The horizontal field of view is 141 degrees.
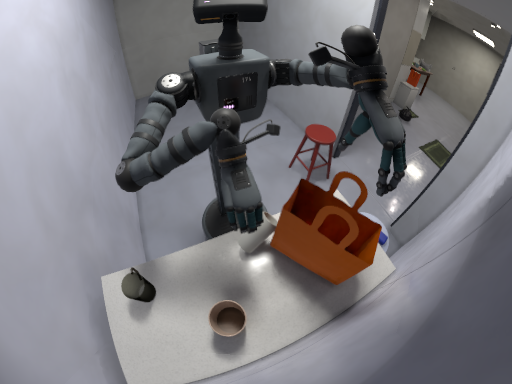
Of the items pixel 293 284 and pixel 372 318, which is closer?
pixel 372 318

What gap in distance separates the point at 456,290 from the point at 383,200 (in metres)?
1.899

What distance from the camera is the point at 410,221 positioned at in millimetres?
1301

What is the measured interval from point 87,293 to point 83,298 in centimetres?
3.9

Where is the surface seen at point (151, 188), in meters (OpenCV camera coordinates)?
(-0.954, -0.032, 1.734)

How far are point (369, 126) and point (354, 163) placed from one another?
1965mm

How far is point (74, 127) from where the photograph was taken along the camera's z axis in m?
0.727

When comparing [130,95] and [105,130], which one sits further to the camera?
[130,95]

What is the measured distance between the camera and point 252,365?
0.409 meters

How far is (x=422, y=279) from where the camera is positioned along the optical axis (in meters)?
0.274

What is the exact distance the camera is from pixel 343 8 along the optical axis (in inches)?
42.31

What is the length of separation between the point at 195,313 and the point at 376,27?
6.292ft

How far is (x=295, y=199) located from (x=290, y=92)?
2017 mm

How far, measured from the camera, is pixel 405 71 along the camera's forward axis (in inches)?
107.42

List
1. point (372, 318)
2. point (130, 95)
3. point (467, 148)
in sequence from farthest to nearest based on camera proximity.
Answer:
1. point (130, 95)
2. point (467, 148)
3. point (372, 318)

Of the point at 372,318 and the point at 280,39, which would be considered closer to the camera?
the point at 372,318

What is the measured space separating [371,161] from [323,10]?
5.400ft

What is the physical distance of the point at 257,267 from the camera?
63.1 centimetres

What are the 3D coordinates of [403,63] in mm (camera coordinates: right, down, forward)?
(2637, -2297, 2548)

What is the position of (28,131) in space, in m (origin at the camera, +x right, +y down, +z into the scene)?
(-0.752, -0.200, 0.365)

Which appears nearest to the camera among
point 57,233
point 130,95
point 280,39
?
point 57,233

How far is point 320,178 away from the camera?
73.89 inches

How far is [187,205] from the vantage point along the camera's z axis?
5.385 ft
